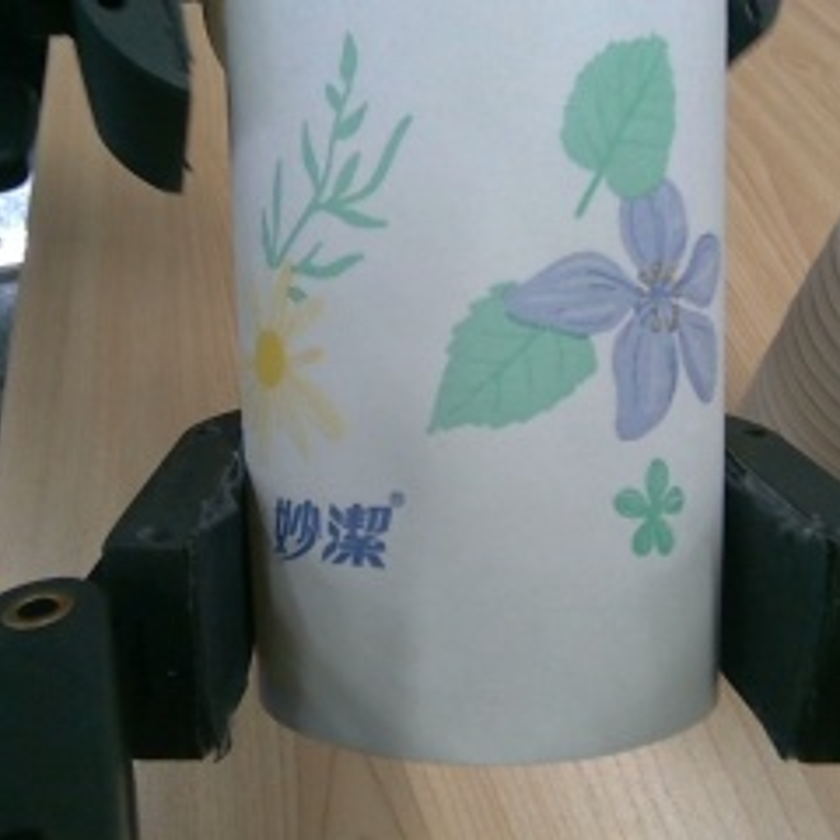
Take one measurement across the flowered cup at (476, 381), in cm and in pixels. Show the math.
Physical size ≈ 4.9 cm
Edge pixels: (243, 381), (719, 381)
Size in the image = 719 - 243 = 476 px
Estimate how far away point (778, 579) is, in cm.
7.5
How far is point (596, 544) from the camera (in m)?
0.07
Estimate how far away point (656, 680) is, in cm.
7.4
